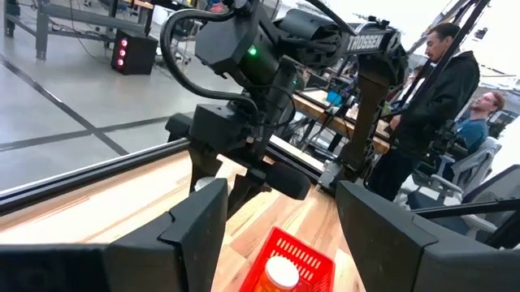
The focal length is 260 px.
- which direction should the robot hand go, and how much, to face the red basket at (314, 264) straight on
- Just 7.4 centimetres right and 26.4 centimetres down.
- Gripper vs the white cap at (280, 268) in the camera picture: move up or move down to point straight at it?
- Shift down.
- How far does the TCP still need to travel forward to reach the level of the red basket?
- Around 23.5 centimetres forward.
- if the hand moves 30 centimetres straight ahead, does it still fall short of the white cap at (280, 268)
Return a boolean.
- false
